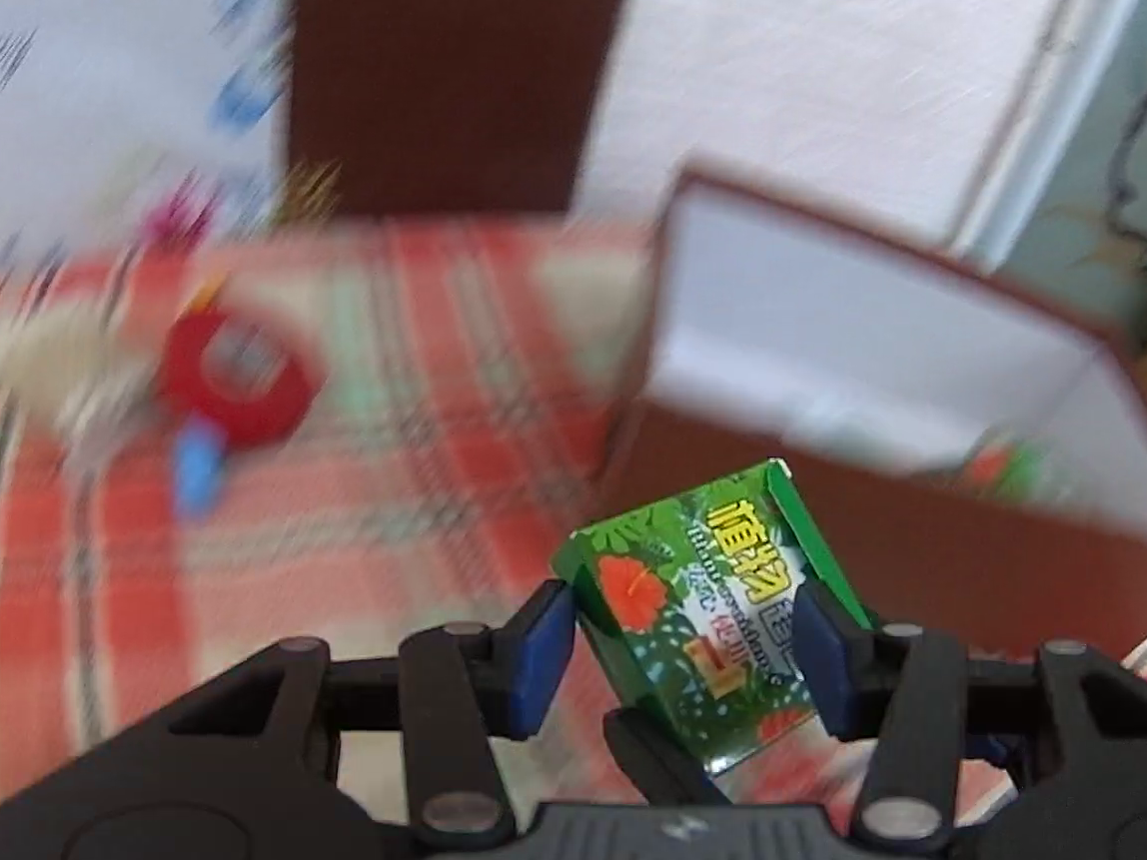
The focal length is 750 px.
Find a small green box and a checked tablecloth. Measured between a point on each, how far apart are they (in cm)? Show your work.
Small green box: at (702, 580), depth ≈ 14.5 cm
Checked tablecloth: at (402, 480), depth ≈ 28.8 cm
Offset across the image ≈ 11.7 cm
Depth offset = 28.8 - 14.5 = 14.3 cm
Total distance = √(offset across the image² + depth offset²) = √(11.7² + 14.3²) = 18.5 cm
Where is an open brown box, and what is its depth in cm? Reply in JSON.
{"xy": [861, 340], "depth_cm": 40.2}
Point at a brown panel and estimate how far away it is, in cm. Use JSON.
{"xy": [464, 31], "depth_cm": 37.4}
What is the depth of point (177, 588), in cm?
21.4
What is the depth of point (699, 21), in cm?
46.8
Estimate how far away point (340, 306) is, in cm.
34.8
